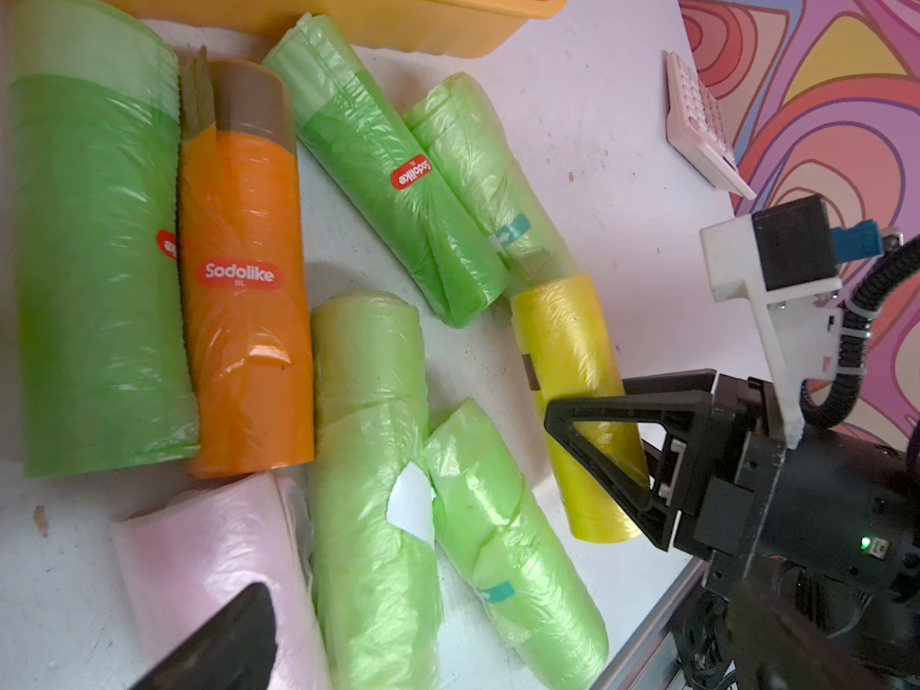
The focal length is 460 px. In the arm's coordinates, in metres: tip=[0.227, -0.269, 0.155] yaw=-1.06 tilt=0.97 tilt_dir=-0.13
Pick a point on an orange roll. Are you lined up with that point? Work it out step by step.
Orange roll: pixel (247, 287)
Going straight down, the gripper lands at: (303, 547)
Offset right in the image ~ -0.034 m
Offset up in the image ~ 0.088 m
Image right, in the arm's axes = (cos(yaw), sin(yaw)) = (cos(-1.06), sin(-1.06)) = (0.489, -0.872)
Image up, in the arm's axes = (-sin(yaw), cos(yaw)) = (0.872, 0.489)
Move = offset right * image right + offset up * image up = -0.034 * (0.489, -0.872) + 0.088 * (0.872, 0.489) = (0.060, 0.073) m
New position = tip + move = (0.227, -0.269) + (0.060, 0.073) = (0.287, -0.196) m
Distance to move = sqrt(0.060**2 + 0.073**2) = 0.094 m
Lined up (within 0.02 m)? 0.094 >= 0.02, so no
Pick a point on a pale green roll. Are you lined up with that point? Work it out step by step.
Pale green roll: pixel (477, 151)
Going straight down, the gripper lands at: (303, 547)
Offset right in the image ~ 0.064 m
Offset up in the image ~ 0.182 m
Image right, in the arm's axes = (cos(yaw), sin(yaw)) = (cos(-1.06), sin(-1.06)) = (0.489, -0.872)
Image up, in the arm's axes = (-sin(yaw), cos(yaw)) = (0.872, 0.489)
Move = offset right * image right + offset up * image up = 0.064 * (0.489, -0.872) + 0.182 * (0.872, 0.489) = (0.190, 0.033) m
New position = tip + move = (0.227, -0.269) + (0.190, 0.033) = (0.417, -0.236) m
Distance to move = sqrt(0.190**2 + 0.033**2) = 0.193 m
Lined up (within 0.02 m)? 0.193 >= 0.02, so no
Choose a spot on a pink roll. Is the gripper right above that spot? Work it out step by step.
Pink roll: pixel (222, 573)
Going straight down, the gripper lands at: (303, 547)
Offset right in the image ~ -0.031 m
Offset up in the image ~ -0.002 m
Image right, in the arm's axes = (cos(yaw), sin(yaw)) = (cos(-1.06), sin(-1.06)) = (0.489, -0.872)
Image up, in the arm's axes = (-sin(yaw), cos(yaw)) = (0.872, 0.489)
Move = offset right * image right + offset up * image up = -0.031 * (0.489, -0.872) + (-0.002) * (0.872, 0.489) = (-0.017, 0.026) m
New position = tip + move = (0.227, -0.269) + (-0.017, 0.026) = (0.210, -0.243) m
Distance to move = sqrt((-0.017)**2 + 0.026**2) = 0.031 m
Lined up (within 0.02 m)? 0.031 >= 0.02, so no
